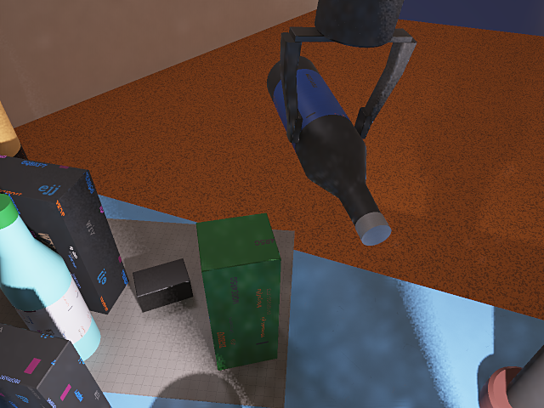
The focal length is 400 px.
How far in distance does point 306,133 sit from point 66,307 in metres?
0.32

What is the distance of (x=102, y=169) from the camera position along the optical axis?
222.1 cm

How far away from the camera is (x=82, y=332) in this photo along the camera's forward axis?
459 mm

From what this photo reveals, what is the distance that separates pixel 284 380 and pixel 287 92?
326 millimetres

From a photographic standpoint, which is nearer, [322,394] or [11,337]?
[11,337]

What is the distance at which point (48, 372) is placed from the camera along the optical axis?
0.28 m

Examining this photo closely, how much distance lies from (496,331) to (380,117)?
7.662ft

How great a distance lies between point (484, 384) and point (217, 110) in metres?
2.52

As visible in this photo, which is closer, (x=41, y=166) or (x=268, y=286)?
(x=268, y=286)

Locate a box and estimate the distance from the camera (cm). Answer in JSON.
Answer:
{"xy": [162, 285], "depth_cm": 52.3}

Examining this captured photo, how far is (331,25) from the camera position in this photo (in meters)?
0.36

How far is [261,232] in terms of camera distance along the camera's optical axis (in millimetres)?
388

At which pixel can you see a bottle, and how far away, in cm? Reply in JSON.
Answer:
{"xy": [42, 285], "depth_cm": 39.0}

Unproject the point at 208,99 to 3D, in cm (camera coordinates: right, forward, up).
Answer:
(-45.3, 286.3, 75.2)

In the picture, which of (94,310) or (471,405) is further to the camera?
(94,310)

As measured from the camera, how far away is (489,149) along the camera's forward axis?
2415mm

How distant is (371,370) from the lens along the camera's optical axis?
47.7cm

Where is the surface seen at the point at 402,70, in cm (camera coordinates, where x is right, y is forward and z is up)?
(13.9, 42.6, 14.2)

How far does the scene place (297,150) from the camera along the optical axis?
46.9 centimetres
